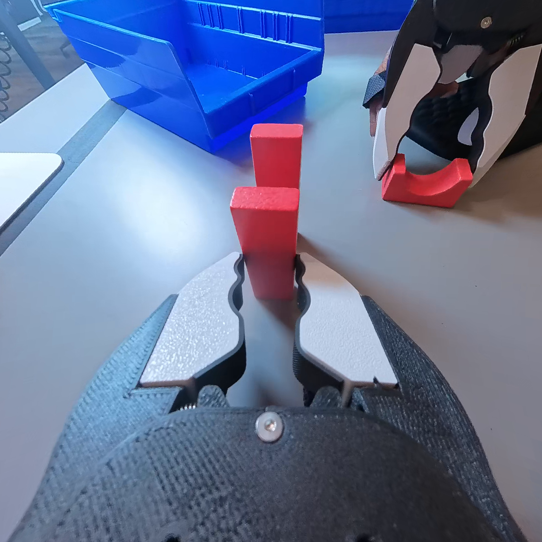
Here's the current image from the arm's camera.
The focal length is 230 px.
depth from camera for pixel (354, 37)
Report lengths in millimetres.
465 millimetres.
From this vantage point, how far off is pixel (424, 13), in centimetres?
15.9 centimetres.
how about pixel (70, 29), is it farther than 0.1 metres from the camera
Yes.
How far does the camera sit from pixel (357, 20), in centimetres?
48.5 centimetres.
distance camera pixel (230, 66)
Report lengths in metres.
0.398 metres.
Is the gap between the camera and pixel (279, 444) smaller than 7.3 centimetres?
Yes.
